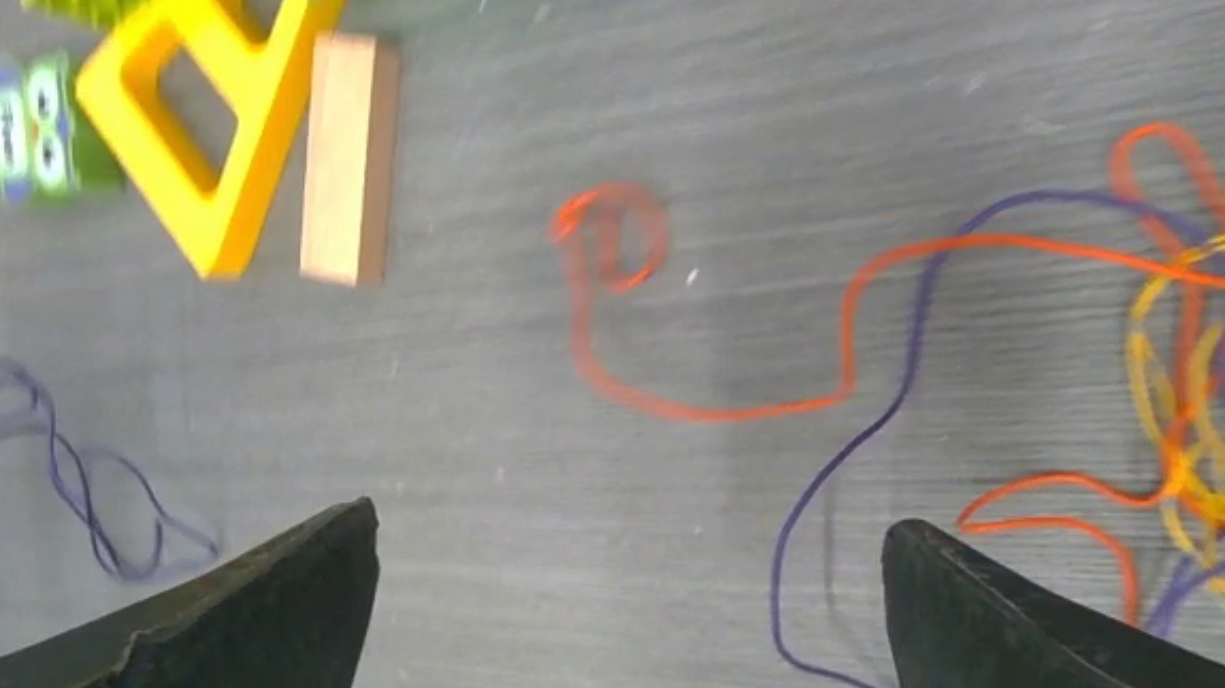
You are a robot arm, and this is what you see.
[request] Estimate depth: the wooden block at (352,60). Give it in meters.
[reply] 0.288 m.
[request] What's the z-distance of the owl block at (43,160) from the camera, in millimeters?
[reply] 352 mm.
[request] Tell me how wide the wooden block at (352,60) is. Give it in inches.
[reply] 1.1 in.
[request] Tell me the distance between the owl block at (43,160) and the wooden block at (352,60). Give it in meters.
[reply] 0.154 m.
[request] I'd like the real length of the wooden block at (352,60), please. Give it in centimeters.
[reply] 7.7 cm.
